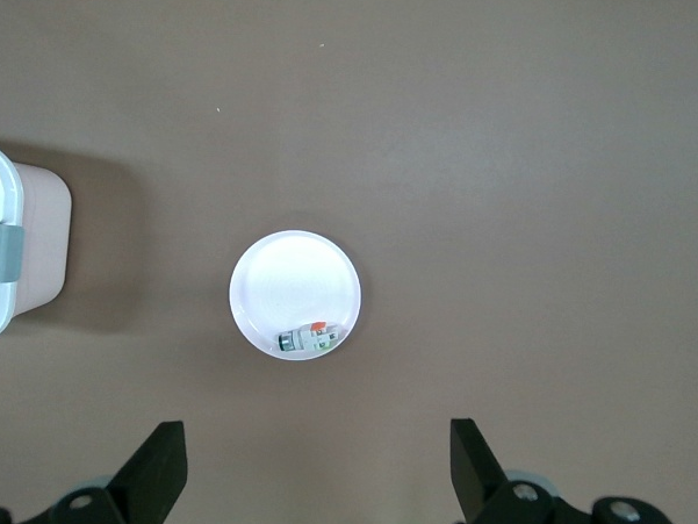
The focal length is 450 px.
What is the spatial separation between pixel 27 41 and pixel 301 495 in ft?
2.50

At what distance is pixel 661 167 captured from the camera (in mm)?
614

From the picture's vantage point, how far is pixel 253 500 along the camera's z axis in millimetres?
682

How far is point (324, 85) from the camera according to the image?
0.62m

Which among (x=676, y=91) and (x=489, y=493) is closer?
(x=489, y=493)

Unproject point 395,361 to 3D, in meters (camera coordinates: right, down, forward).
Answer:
(0.067, 0.145, 0.653)

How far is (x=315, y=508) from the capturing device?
0.68m

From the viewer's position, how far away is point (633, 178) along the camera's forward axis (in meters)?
0.62

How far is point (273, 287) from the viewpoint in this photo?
0.64 metres

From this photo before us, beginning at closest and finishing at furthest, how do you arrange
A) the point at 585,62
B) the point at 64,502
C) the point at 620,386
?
the point at 64,502
the point at 585,62
the point at 620,386

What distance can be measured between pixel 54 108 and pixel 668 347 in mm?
938

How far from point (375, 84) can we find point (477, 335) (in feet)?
1.25

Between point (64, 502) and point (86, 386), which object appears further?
point (86, 386)

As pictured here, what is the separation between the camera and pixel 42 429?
2.221 feet

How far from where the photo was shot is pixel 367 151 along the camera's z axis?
62.3 centimetres

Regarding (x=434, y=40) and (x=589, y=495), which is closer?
(x=434, y=40)

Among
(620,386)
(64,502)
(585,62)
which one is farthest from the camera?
(620,386)

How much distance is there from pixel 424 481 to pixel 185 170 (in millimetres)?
576

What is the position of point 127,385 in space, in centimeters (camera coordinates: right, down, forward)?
(-33.2, 18.4, 66.7)

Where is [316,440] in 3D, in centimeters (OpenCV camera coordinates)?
(-4.9, 26.7, 66.9)

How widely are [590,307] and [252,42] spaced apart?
1.969ft

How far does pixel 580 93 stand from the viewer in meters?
0.61

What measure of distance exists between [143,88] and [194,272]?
0.27 m
